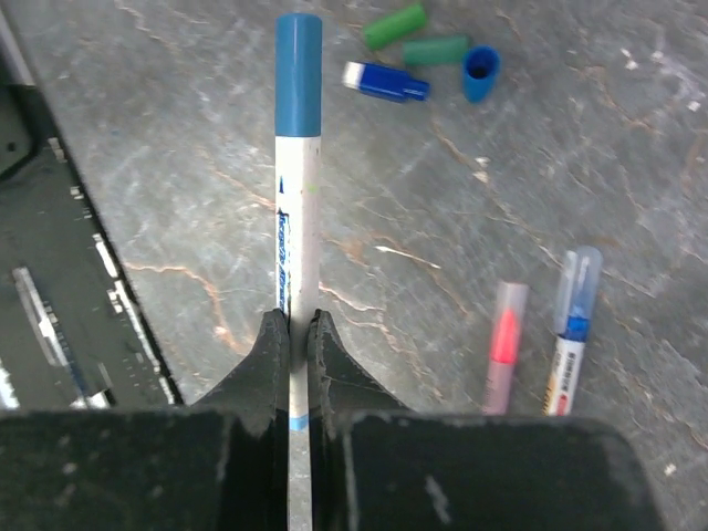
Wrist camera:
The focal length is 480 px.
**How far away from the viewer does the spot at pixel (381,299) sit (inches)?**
The camera sees the spot at pixel (381,299) at a depth of 10.1 in.

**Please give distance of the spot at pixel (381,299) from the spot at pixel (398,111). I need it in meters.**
Measured in 3D, the distance from the spot at pixel (381,299) to the spot at pixel (398,111) is 0.097 m.

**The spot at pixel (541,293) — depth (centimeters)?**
The distance between the lens and the spot at pixel (541,293) is 24.0 cm.

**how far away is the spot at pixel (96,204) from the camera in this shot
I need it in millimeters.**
From where the picture was taken, the spot at pixel (96,204) is about 285 mm away.

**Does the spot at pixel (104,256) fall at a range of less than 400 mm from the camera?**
yep

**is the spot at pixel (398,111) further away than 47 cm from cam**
nope

